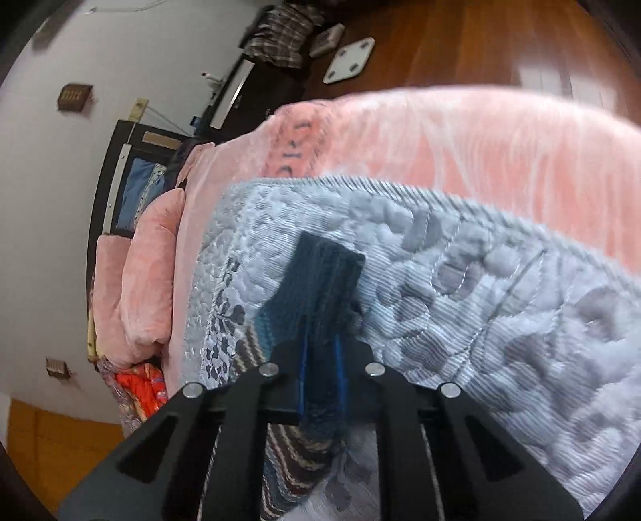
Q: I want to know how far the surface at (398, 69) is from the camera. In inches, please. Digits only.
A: 28.2
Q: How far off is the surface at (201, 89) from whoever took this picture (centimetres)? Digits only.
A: 116.3
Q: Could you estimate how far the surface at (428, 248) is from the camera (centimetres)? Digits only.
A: 11.3
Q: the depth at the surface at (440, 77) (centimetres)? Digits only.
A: 58.0
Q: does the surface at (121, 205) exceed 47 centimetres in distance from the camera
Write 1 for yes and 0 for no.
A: 1
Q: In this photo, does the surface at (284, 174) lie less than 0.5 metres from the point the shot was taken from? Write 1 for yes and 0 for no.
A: 1
